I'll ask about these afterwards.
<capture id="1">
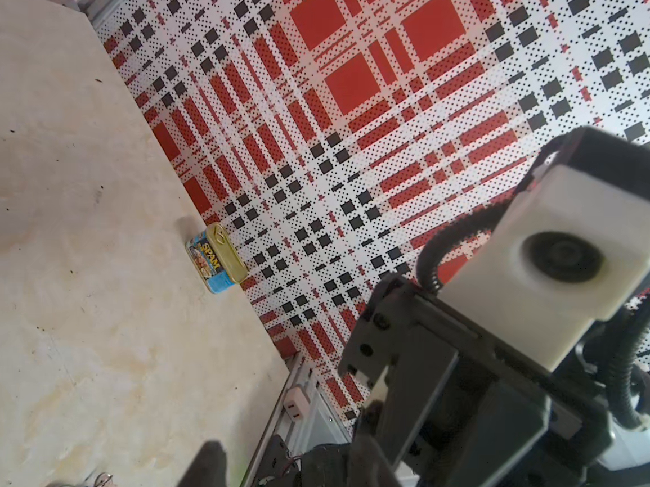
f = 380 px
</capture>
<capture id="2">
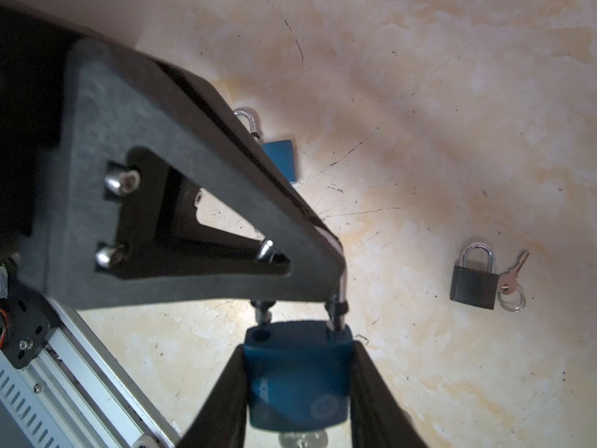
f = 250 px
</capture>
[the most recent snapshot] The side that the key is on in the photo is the right.
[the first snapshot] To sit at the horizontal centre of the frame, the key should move right.
